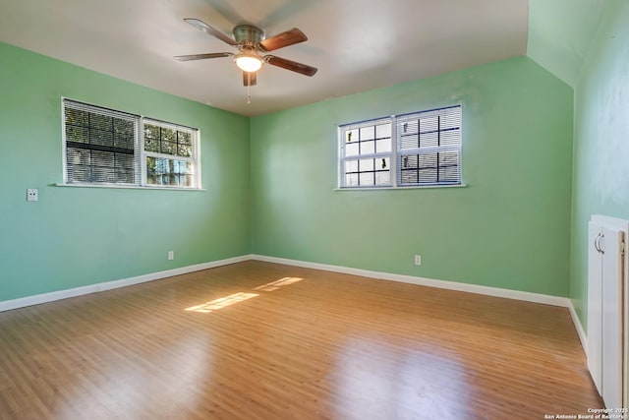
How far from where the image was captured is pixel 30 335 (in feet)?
8.11

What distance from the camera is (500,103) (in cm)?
339

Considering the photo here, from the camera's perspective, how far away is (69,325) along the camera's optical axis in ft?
8.86

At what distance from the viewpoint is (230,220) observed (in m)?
5.39

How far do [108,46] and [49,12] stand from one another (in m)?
0.55

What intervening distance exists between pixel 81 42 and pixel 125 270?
267 centimetres

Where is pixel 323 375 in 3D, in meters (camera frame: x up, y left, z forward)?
(-1.04, -0.06, 1.90)

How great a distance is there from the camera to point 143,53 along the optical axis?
3.18 metres

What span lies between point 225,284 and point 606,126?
3968mm

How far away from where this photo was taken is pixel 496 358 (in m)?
2.09

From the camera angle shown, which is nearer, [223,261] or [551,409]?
[551,409]

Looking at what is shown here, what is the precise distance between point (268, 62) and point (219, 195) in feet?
9.39

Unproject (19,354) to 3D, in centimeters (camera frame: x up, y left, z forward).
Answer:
(-104, 213, 217)

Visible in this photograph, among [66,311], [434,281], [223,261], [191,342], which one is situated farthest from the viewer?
[223,261]

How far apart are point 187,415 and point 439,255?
10.6ft

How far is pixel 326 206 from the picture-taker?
4836 mm

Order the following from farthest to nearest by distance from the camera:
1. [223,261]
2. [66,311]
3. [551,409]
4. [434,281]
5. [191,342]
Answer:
1. [223,261]
2. [434,281]
3. [66,311]
4. [191,342]
5. [551,409]

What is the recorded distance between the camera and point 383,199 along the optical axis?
4.25m

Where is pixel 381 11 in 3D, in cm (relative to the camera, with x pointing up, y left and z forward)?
(163, -55, 247)

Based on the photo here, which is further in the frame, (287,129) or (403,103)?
(287,129)

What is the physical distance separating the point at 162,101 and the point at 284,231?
9.03ft

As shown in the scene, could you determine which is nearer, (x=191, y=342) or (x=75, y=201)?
(x=191, y=342)

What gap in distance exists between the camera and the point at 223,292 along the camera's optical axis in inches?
145
